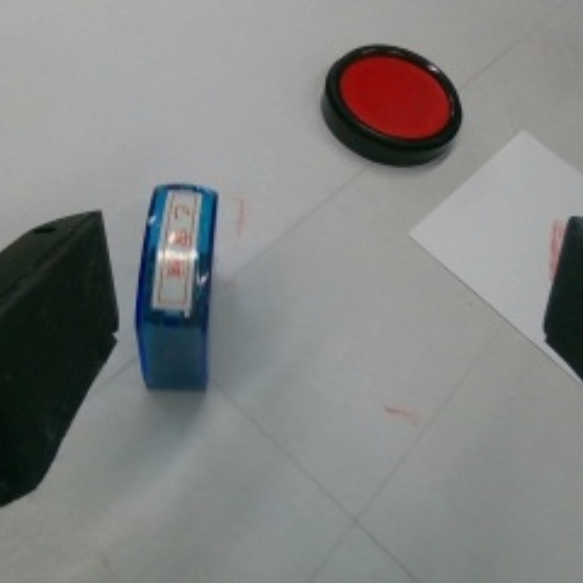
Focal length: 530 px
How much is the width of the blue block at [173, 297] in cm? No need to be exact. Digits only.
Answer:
2
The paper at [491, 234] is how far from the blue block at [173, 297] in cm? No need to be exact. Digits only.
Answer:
16
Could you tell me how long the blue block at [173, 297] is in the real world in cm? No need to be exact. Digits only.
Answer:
7
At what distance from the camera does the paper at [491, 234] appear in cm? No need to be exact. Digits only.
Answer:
24
